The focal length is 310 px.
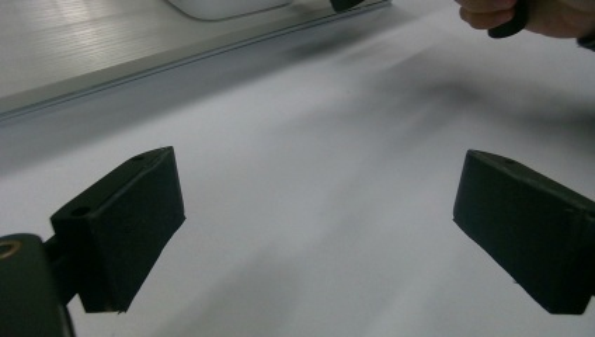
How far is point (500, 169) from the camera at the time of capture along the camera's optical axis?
0.076m

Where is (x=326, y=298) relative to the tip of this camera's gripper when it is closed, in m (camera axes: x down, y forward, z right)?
(0.055, 0.022, 0.003)

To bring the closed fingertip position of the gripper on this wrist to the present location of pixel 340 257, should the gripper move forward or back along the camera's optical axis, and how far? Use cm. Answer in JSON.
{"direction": "forward", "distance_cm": 3.5}

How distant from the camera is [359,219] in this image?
16.2 centimetres

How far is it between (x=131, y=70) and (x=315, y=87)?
0.422 feet

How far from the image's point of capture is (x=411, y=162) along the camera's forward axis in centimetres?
19.5

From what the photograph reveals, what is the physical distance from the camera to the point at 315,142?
195mm

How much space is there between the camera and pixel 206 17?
252 millimetres

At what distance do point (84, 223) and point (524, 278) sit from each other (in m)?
0.099

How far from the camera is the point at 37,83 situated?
0.176m

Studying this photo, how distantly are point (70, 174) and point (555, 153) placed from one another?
0.312 metres

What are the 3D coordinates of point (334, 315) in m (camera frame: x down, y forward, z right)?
(0.062, 0.129, 0.016)

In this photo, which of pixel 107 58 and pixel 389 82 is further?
pixel 389 82

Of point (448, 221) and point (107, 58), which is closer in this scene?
point (448, 221)

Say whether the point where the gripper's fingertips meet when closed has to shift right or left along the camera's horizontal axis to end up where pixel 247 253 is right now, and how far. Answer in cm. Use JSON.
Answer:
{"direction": "left", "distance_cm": 3.3}

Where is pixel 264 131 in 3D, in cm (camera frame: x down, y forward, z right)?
(-2.4, 19.6, -2.1)

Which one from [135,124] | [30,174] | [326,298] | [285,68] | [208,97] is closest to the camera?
[326,298]

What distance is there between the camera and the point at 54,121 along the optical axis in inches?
7.01

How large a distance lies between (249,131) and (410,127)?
115mm

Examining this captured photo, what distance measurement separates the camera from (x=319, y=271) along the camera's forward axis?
0.461 ft

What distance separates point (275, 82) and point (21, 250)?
0.195 meters

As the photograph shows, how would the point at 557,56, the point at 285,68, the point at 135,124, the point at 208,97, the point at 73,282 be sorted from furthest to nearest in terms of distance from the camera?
1. the point at 557,56
2. the point at 285,68
3. the point at 208,97
4. the point at 135,124
5. the point at 73,282

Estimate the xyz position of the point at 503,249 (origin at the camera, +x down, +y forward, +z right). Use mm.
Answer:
(20, 76, 52)

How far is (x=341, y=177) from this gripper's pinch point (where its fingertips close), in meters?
0.070

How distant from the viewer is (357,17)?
12.70 inches

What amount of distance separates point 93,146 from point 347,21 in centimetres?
26.0

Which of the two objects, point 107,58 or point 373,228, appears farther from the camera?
point 107,58
